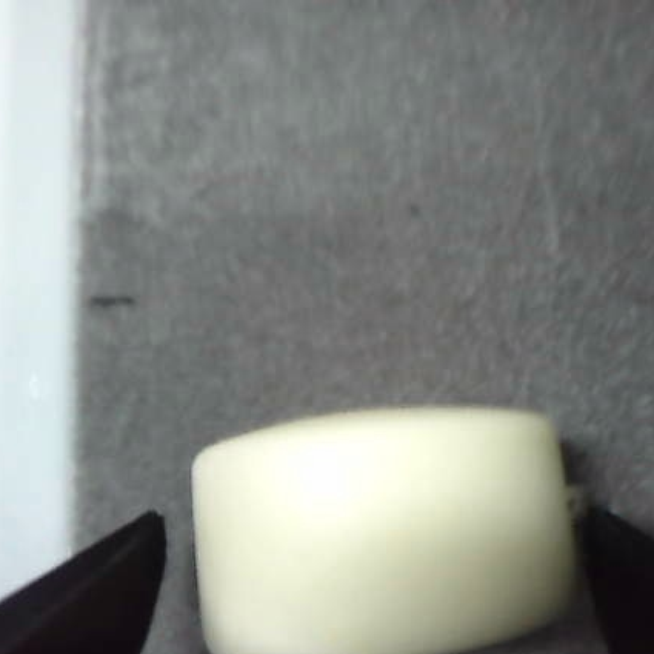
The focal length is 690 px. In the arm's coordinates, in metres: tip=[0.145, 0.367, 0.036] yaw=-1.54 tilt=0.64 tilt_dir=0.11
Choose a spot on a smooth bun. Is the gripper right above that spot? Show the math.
Smooth bun: pixel (385, 533)
Where the gripper would land: (379, 533)
Error right in the picture ≈ 0.002 m
Error up in the picture ≈ -0.001 m
Picture right, in the arm's axes = (cos(yaw), sin(yaw)) = (cos(-1.54), sin(-1.54)) = (0.031, -1.000)
Picture up, in the arm's axes = (-sin(yaw), cos(yaw)) = (1.000, 0.031)
Move = error right × picture right + error up × picture up = 0.002 × (0.031, -1.000) + (-0.001) × (1.000, 0.031) = (-0.001, -0.002) m
Goal = tip + move = (0.145, 0.367) + (-0.001, -0.002) = (0.144, 0.365) m
Length of the move = √((-0.001)² + (-0.002)²) = 0.002 m
Lined up (within 0.02 m)? 0.002 < 0.02, so yes
